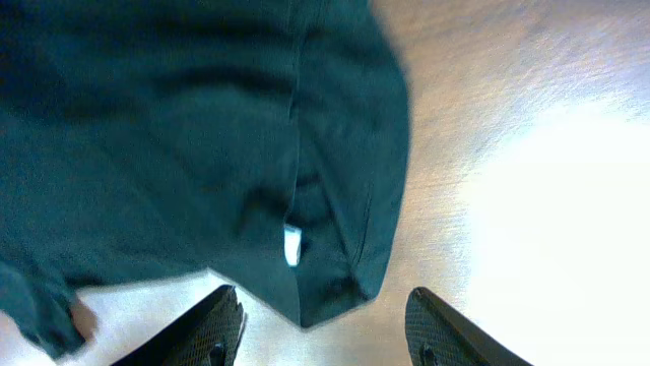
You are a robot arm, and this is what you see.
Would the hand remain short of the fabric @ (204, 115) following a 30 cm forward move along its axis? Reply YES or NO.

NO

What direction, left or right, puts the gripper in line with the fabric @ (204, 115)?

left

